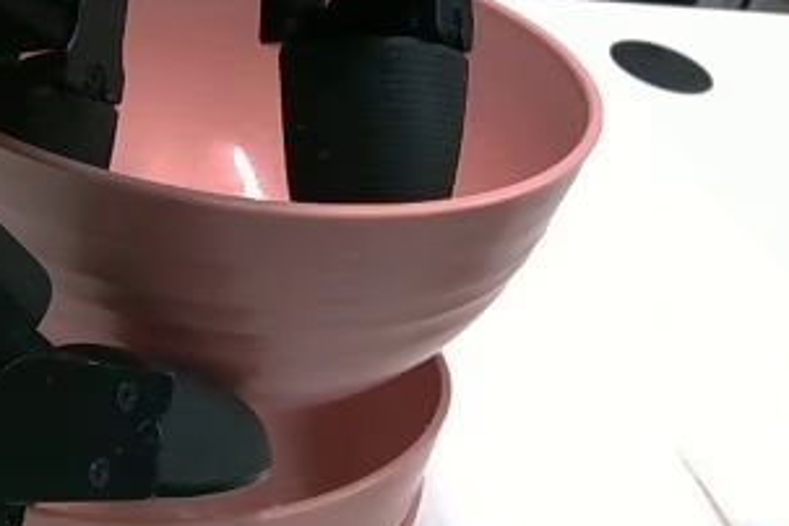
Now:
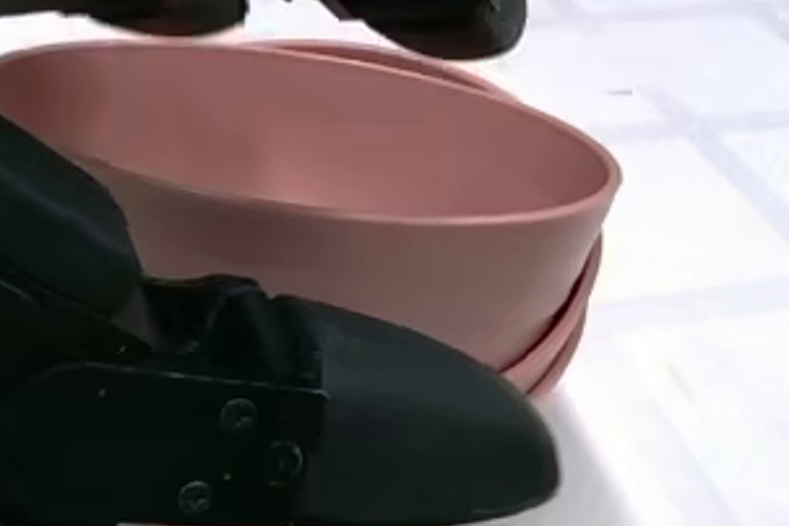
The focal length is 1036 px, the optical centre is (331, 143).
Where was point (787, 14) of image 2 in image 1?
[643, 114]
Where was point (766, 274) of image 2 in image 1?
[579, 373]
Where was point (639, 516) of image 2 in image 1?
out of view
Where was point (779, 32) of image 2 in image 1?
[634, 133]
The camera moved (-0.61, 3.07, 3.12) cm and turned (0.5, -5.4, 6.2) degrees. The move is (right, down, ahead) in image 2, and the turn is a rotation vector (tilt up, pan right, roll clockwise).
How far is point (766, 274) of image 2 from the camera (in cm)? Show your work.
Match in image 1: (579, 373)
Lens distortion: small
With the camera's turn undone = (579, 373) rotated by (-0.5, 5.4, -6.2) degrees = (710, 355)
Disparity in y = 355 - 274 = 81 px
Pixels from centre = 355 - 143 = 212 px
Depth = (focal length × move down - pixels from centre × move ahead) / disparity = (1036 × 3.07 - 212 × 3.12) / 81 = (3180.52 - 661.44) / 81 = 2519.08 / 81 = 31.1 cm
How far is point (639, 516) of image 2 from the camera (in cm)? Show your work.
Match in image 1: out of view, so can't triangulate
Depth ≈ 23.3 cm
